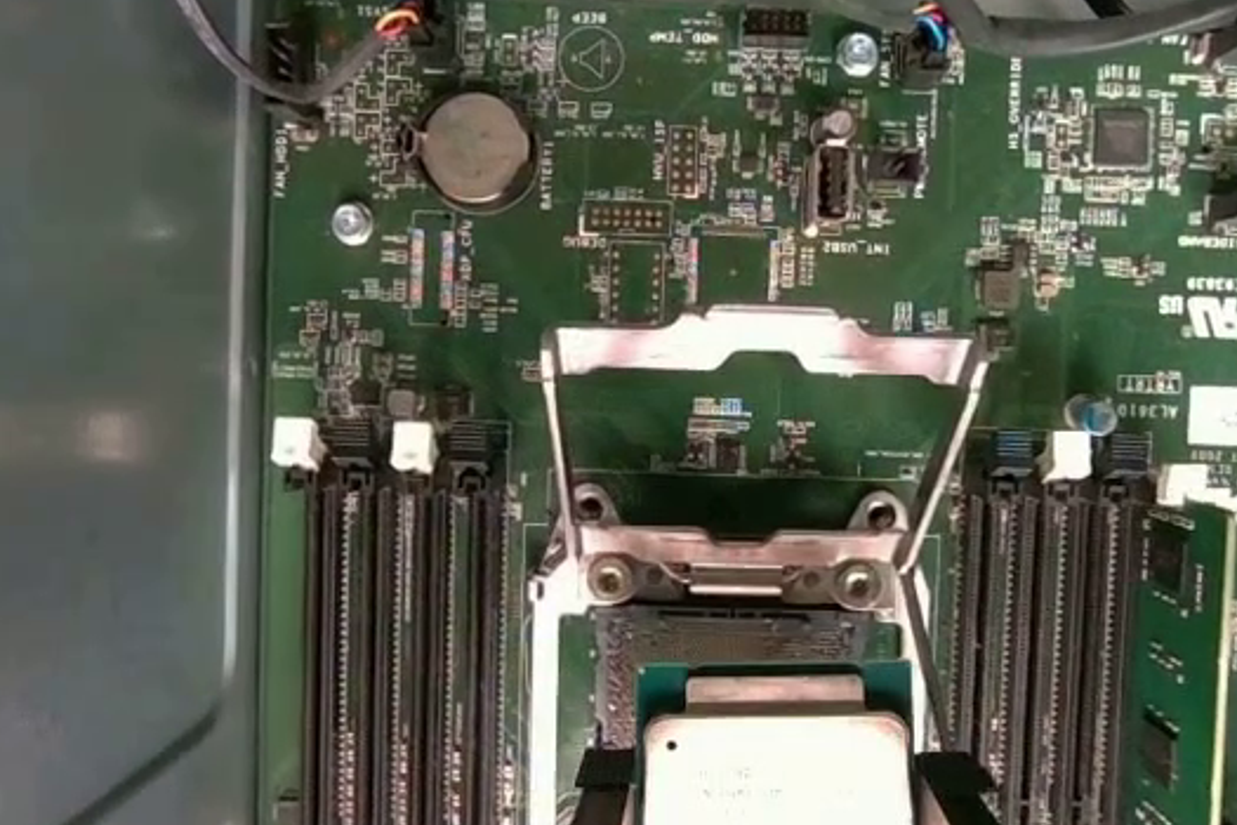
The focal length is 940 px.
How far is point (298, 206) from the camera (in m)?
0.176
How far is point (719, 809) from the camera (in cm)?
14.4
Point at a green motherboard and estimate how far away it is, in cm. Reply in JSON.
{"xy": [1169, 251], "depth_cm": 18.0}
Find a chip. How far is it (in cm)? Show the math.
Pixel: (1122, 128)
Endpoints: (1121, 109), (1121, 168)
Size in pixels = 168 - 109 = 59 px
Physical size ~ 1.1 cm
Distance from the camera = focal length * physical size / size in pixels = 940 * 1.1 / 59 = 17.5 cm
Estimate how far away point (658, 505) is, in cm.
17.9
